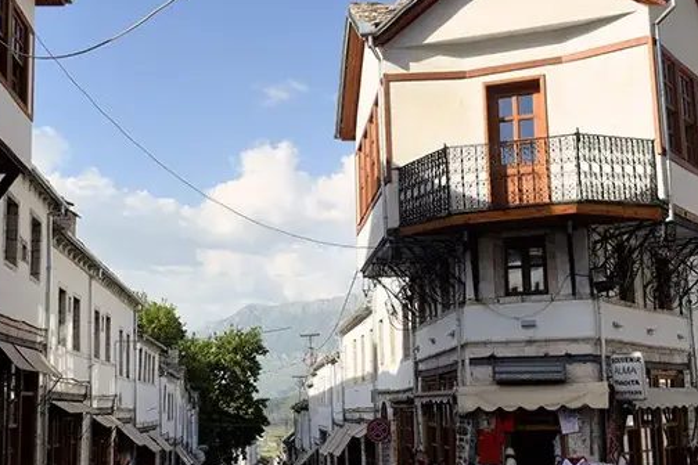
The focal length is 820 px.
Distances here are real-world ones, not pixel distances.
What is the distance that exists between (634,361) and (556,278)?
1.79m

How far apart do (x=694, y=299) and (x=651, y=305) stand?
236 centimetres

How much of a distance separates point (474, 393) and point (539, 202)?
3.18 m

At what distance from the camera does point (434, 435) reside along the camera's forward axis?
1621cm

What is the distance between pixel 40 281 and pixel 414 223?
9.24 m

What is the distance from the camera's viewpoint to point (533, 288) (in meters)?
13.7

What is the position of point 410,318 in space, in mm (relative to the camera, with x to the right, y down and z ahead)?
(1385, 1963, 18540)

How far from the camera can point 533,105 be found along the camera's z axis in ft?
48.5

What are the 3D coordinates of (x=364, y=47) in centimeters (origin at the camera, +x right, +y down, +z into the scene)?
(32, -388, 1779)

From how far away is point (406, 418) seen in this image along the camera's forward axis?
64.1 feet

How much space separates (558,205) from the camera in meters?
12.9

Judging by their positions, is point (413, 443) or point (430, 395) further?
point (413, 443)

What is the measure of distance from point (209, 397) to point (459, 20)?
44225 mm

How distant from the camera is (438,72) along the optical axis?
590 inches

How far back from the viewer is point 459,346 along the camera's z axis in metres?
13.7

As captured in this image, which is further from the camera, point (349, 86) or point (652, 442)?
point (349, 86)

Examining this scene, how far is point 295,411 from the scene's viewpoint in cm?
5959

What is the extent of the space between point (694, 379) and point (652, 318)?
223 centimetres

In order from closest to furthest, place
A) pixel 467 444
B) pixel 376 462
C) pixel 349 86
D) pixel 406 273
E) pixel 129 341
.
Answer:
pixel 467 444 < pixel 406 273 < pixel 349 86 < pixel 376 462 < pixel 129 341

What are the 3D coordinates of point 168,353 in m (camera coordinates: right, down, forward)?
(-9.03, 6.05, 40.43)

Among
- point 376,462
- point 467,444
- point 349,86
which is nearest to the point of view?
point 467,444

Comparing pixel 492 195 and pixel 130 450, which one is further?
pixel 130 450

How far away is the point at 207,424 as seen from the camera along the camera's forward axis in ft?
181
